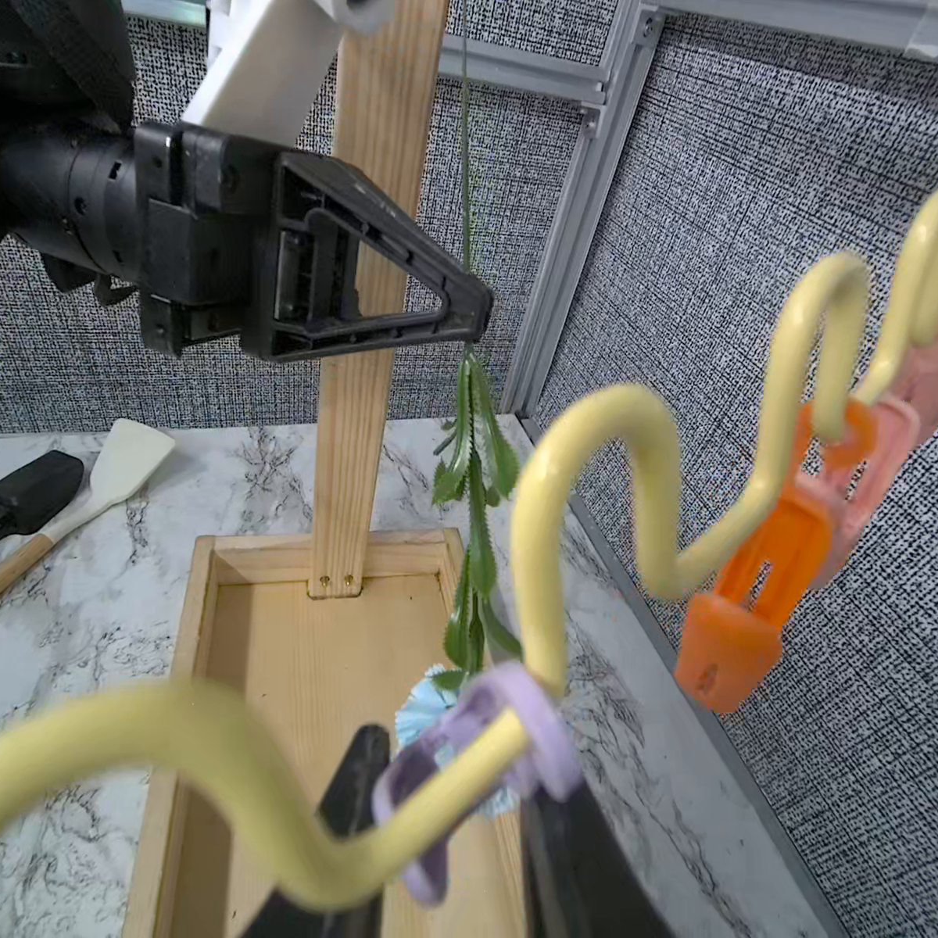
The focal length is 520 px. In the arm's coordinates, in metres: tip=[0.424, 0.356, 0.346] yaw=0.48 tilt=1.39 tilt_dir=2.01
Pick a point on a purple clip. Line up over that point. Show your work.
Purple clip: at (545, 770)
Going straight down, the gripper lands at: (454, 754)
Offset right in the picture ~ 0.007 m
Offset up in the picture ~ -0.013 m
Picture right, in the arm's axes = (cos(yaw), sin(yaw)) = (cos(0.48), sin(0.48)) = (0.887, 0.462)
Picture up, in the arm's axes = (-sin(yaw), cos(yaw)) = (-0.462, 0.887)
Move = offset right * picture right + offset up * picture up = 0.007 * (0.887, 0.462) + (-0.013) * (-0.462, 0.887) = (0.012, -0.008) m
New position = tip + move = (0.424, 0.356) + (0.012, -0.008) = (0.436, 0.348) m
Distance to move = sqrt(0.012**2 + (-0.008)**2) = 0.014 m
Lined up already (within 0.02 m)? 0.014 < 0.02, so yes
